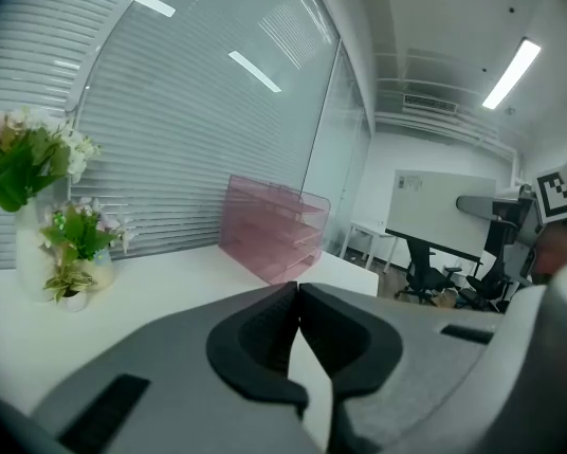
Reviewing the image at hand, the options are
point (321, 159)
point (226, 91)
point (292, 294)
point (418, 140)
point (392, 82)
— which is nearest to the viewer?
point (292, 294)

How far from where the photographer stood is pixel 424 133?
7.738ft

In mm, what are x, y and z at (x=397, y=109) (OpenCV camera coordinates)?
(2375, -2440, 2316)

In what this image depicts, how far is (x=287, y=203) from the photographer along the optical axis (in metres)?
0.440

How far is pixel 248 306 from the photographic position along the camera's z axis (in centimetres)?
7.9

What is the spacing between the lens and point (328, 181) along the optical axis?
1.473m

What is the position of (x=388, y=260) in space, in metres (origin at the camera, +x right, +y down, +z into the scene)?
(1.936, 0.679, 2.606)

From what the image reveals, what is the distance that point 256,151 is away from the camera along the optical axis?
0.646 m

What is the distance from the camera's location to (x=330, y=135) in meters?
1.192

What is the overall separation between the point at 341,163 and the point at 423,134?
2.821 meters

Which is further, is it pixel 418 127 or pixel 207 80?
pixel 418 127

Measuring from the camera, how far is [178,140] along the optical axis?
15.40 inches

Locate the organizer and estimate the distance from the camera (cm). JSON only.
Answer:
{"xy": [275, 238], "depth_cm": 48.4}

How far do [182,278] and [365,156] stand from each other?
11.699 feet

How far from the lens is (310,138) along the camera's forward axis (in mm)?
943

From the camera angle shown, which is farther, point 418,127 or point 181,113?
point 418,127

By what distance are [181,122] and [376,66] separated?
3605 millimetres

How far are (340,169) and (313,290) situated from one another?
6.079ft
